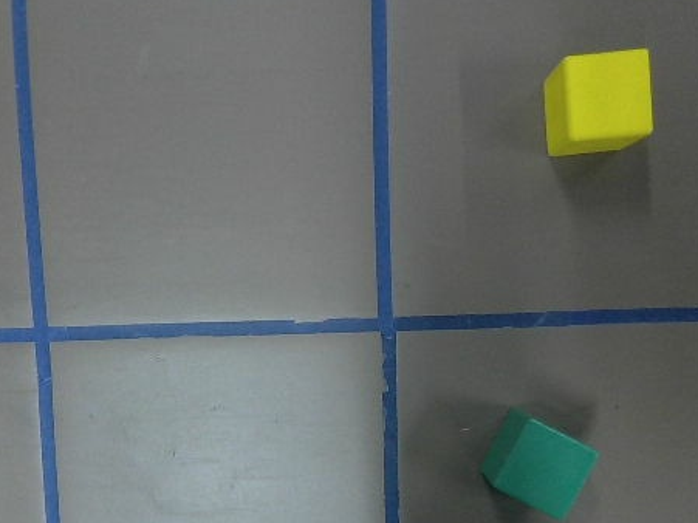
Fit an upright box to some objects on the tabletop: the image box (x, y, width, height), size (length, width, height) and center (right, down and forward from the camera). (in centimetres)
1. yellow cube: [543, 48, 110, 108]; [5.4, 5.4, 5.0]; [15.0, -9.2, 47.3] cm
2. green cube: [481, 408, 118, 112]; [5.4, 4.9, 5.2]; [11.9, 12.7, 46.0] cm

